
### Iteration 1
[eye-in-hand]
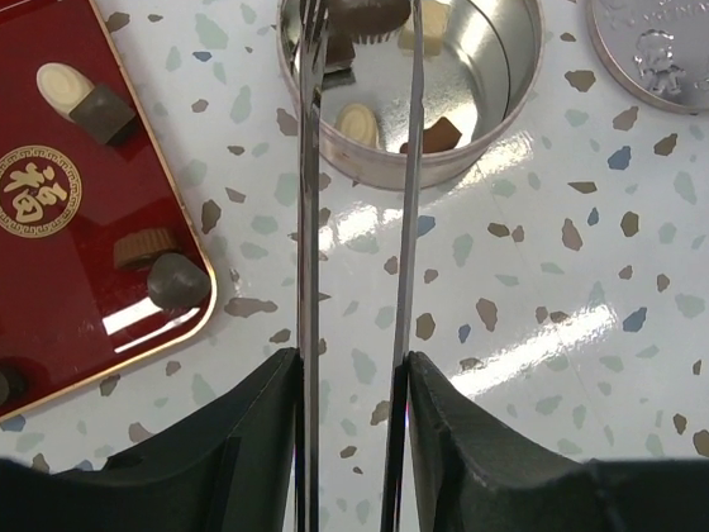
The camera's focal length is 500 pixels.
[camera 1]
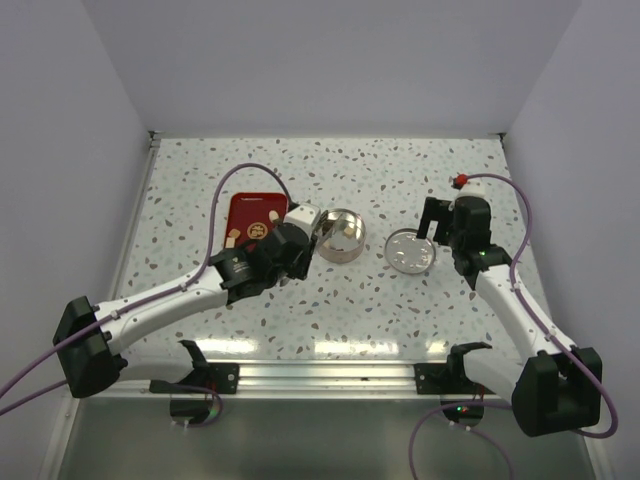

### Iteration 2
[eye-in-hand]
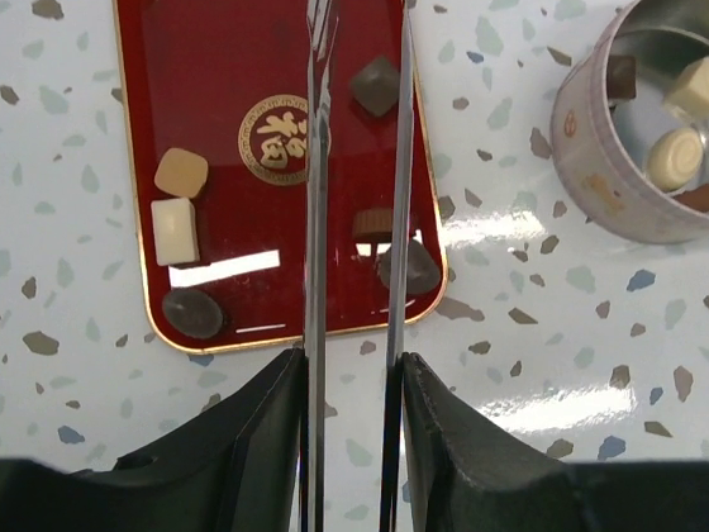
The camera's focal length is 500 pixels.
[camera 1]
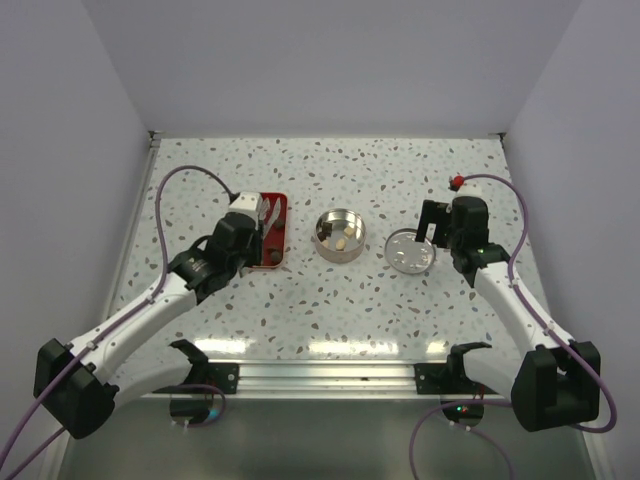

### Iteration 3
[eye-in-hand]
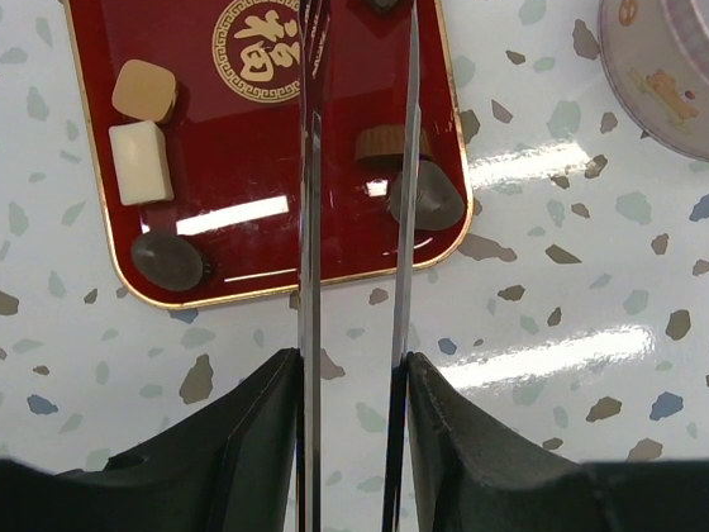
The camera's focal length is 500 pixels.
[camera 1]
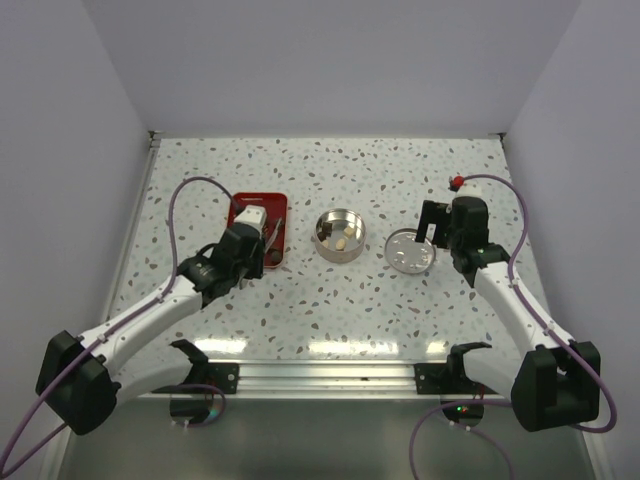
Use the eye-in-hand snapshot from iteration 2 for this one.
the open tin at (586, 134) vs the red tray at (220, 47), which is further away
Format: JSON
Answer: {"answer": "red tray"}
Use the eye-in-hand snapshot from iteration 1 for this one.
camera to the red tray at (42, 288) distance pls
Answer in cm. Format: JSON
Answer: {"answer_cm": 29.8}
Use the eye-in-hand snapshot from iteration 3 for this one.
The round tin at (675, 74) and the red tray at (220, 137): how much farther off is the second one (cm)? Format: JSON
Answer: {"answer_cm": 4.8}
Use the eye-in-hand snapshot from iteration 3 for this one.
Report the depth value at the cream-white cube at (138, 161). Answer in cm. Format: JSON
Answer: {"answer_cm": 22.9}
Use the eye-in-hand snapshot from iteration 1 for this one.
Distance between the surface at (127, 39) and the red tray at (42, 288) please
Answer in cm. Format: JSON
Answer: {"answer_cm": 15.9}
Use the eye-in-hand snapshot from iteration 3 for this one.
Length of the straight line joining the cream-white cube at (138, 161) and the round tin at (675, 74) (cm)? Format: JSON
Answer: {"answer_cm": 23.5}
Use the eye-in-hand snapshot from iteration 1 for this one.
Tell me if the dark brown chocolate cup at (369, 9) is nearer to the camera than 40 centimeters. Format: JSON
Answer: {"answer": true}
